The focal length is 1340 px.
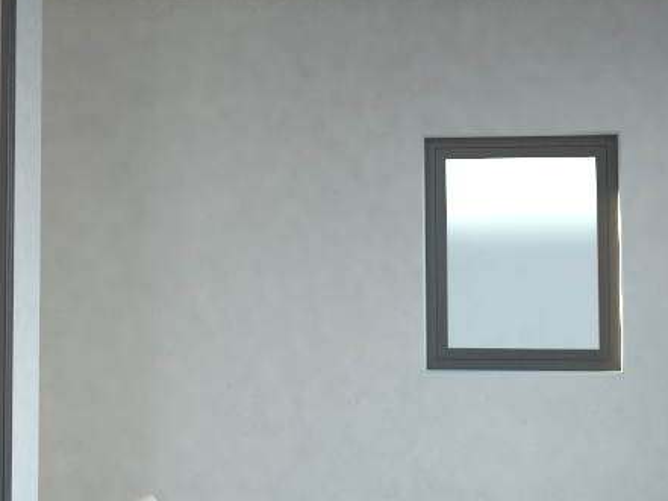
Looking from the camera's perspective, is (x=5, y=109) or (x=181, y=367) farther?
(x=181, y=367)

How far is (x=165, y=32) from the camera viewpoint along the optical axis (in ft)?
21.0

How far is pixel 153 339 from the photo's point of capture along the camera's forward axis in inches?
252

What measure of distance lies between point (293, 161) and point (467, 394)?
1344mm

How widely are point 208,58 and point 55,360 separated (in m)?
1.63

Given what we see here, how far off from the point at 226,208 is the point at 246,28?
863 mm

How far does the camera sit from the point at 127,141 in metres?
6.41

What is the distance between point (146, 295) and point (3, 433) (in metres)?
2.05

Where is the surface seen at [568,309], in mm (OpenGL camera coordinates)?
(1098, -273, -6349)

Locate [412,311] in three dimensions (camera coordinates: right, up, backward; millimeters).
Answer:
(361, -277, -6229)

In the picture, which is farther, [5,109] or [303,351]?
[303,351]

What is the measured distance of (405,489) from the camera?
6.23m

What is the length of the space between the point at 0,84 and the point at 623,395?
3198mm

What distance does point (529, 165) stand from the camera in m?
6.37

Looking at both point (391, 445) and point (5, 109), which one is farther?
point (391, 445)

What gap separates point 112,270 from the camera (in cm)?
642

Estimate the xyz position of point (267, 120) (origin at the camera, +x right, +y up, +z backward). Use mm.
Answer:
(-316, 617, -6321)

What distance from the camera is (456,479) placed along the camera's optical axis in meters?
6.20

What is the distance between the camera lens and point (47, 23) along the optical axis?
6.47m

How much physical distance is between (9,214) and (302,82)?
2.21 meters

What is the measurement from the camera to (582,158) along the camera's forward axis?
6.34 metres
